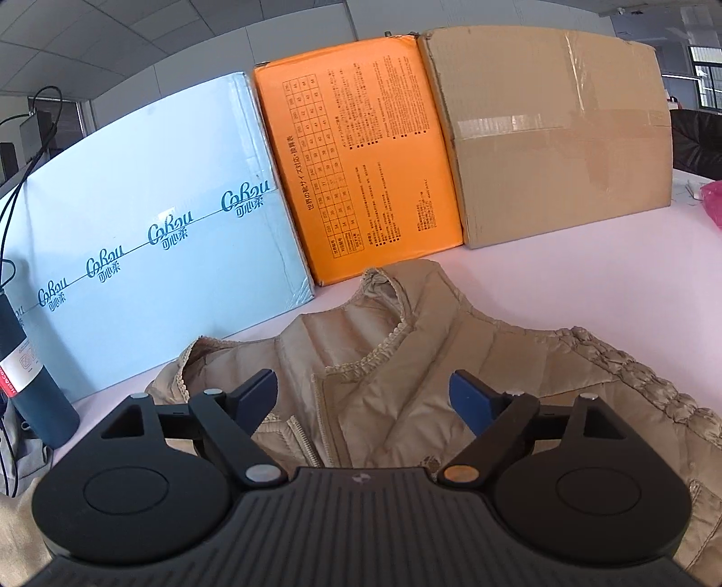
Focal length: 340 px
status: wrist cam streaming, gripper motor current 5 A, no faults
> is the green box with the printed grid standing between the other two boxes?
The box with the printed grid is between the other two, but it's orange, not green.
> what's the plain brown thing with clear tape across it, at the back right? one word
box
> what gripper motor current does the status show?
5 A
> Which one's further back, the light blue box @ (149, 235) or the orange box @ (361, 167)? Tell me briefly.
My answer is the orange box.
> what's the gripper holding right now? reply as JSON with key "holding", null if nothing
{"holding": null}
